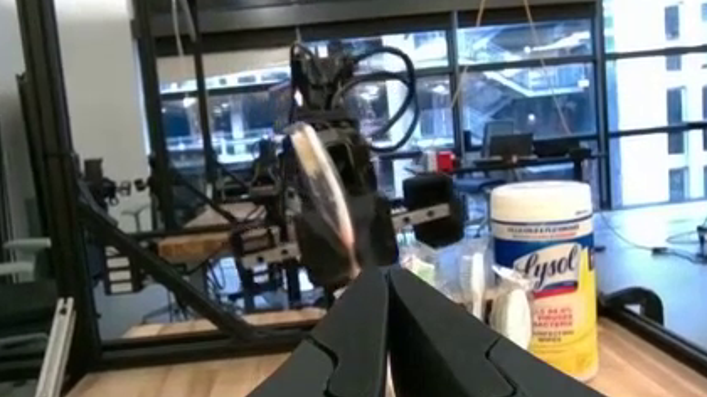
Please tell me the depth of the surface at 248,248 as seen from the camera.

0.45 m

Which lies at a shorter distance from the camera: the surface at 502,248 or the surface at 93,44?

the surface at 502,248

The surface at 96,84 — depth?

3.57 m

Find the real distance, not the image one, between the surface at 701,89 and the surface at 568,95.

1.17 m

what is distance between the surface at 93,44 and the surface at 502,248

3.65 m

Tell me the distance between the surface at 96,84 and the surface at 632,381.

3.70 m

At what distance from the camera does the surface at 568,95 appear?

4.77 m

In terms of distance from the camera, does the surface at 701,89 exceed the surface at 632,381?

yes

